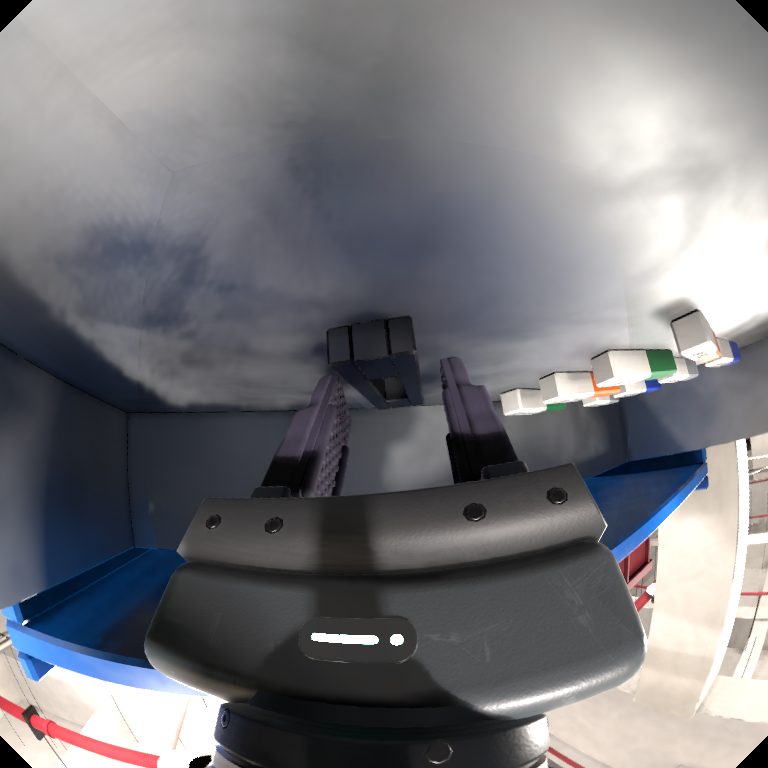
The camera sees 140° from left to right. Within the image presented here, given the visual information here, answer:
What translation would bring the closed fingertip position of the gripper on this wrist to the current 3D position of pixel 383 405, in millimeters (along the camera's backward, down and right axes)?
(-31, 9, -5)

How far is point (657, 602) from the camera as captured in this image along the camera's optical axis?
1.617 meters

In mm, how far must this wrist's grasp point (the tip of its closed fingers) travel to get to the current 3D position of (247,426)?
136

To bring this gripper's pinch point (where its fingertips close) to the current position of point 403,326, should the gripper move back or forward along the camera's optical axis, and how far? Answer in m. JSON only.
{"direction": "back", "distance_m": 0.051}

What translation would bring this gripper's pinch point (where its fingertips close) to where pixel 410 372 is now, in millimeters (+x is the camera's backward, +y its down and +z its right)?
(32, -8, 6)

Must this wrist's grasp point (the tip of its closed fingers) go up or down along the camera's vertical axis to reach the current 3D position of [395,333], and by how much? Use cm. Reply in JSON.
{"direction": "up", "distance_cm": 2.0}

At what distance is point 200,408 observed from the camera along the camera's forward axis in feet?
0.678

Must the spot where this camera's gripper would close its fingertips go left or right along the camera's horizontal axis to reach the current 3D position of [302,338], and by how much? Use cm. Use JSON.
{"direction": "left", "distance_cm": 3.5}

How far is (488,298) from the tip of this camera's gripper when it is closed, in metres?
0.072

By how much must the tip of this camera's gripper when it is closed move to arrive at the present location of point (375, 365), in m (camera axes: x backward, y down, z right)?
(0.045, -0.010, -0.008)

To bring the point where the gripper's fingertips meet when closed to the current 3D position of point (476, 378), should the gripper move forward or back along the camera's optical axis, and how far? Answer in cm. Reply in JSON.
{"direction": "forward", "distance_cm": 5.0}

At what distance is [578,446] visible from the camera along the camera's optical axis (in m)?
0.337

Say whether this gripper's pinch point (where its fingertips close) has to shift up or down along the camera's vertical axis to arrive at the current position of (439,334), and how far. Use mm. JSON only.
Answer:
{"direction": "up", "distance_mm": 23}

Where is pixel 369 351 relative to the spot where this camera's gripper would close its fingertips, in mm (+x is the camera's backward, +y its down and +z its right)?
(51, -14, -9)

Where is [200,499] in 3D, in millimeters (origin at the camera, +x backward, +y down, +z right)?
(-199, 88, -139)

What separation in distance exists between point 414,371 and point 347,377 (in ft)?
0.085

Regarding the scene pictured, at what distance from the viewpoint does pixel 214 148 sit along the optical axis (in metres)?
0.035

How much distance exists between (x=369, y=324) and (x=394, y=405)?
0.091 metres

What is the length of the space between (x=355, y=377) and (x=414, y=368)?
0.023 metres

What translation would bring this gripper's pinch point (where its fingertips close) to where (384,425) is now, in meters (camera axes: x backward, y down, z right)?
(-0.110, 0.032, -0.004)
